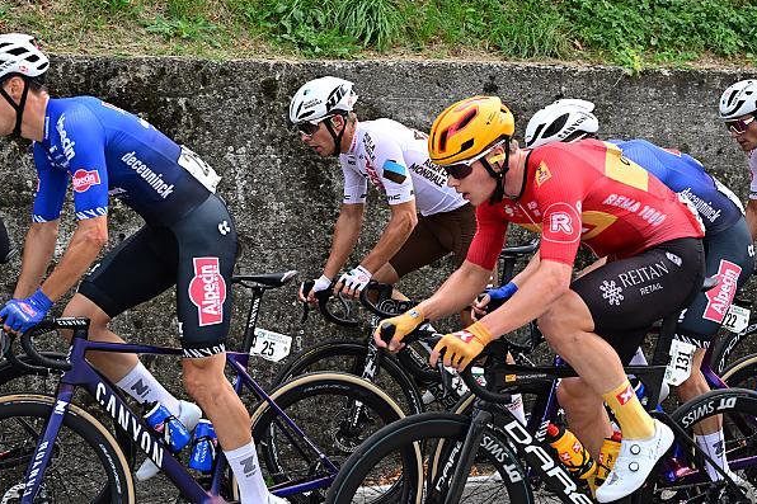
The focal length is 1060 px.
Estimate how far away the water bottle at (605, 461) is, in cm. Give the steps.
Edge pixels: (615, 430), (594, 492)
True span ≈ 28.4 cm
Span in the image = √((615 - 594)² + (492 - 430)²) = 65 px
Depth = focal length · true span / span in the image = 1060 · 28.4 / 65 = 463.1 cm
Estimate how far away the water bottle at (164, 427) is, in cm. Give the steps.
Edge pixels: (145, 405), (186, 446)
True span ≈ 26.9 cm
Span in the image = √((186 - 145)² + (446 - 405)²) = 58 px
Depth = focal length · true span / span in the image = 1060 · 26.9 / 58 = 491.6 cm
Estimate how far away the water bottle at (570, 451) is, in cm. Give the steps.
Edge pixels: (548, 424), (590, 477)
True span ≈ 29.2 cm
Span in the image = √((590 - 548)² + (477 - 424)²) = 68 px
Depth = focal length · true span / span in the image = 1060 · 29.2 / 68 = 455.2 cm
